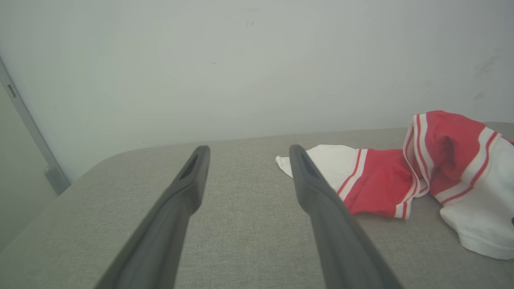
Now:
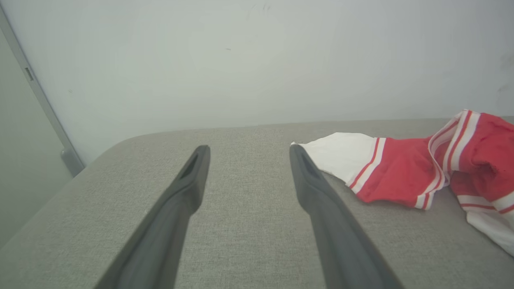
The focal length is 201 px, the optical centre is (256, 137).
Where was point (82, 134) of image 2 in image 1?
[67, 151]
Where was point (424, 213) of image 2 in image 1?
[404, 224]
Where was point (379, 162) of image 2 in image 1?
[360, 174]
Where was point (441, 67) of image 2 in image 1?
[420, 76]
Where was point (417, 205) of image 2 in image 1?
[396, 214]
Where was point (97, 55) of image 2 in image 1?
[82, 71]
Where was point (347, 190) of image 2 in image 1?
hidden
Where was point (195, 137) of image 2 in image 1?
[181, 152]
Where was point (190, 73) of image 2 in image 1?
[176, 88]
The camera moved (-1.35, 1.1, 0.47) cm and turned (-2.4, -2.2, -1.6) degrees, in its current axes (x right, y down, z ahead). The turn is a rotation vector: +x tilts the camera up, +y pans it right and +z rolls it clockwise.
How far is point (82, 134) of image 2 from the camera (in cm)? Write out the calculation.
Match in image 1: (67, 151)
Lens distortion: too large to triangulate
Depth ≈ 68.3 cm
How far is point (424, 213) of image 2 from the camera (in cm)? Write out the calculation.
Match in image 1: (404, 224)
Lens distortion: too large to triangulate
Depth ≈ 22.9 cm
